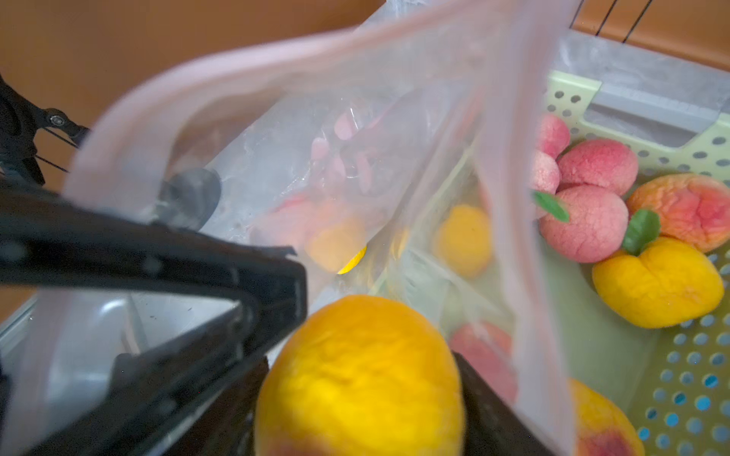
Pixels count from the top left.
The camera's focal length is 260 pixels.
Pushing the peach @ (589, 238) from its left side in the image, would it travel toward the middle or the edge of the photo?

the edge

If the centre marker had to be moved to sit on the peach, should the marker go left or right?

right

